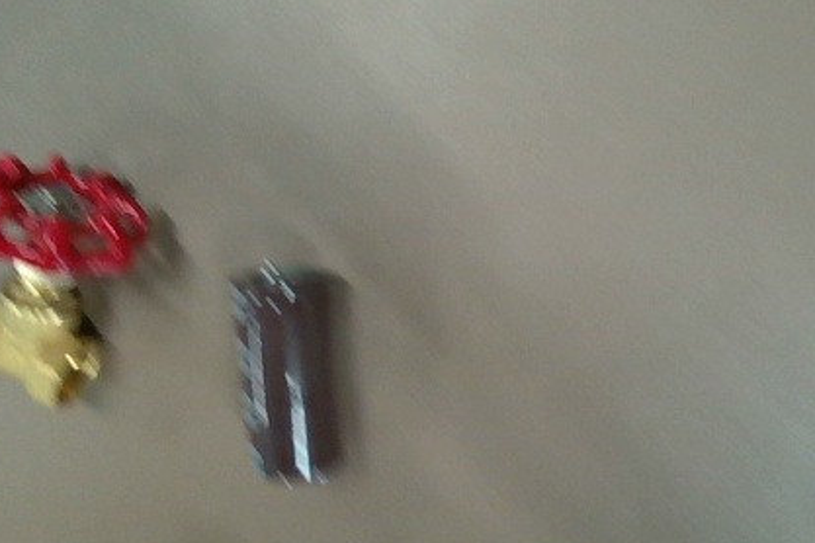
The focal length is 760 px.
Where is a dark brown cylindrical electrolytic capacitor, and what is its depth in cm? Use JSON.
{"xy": [282, 307], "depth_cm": 22.0}
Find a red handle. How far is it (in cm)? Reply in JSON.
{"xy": [61, 219], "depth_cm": 20.8}
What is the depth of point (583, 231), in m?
0.231
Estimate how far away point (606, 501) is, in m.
0.248
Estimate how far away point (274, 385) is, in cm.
22.5
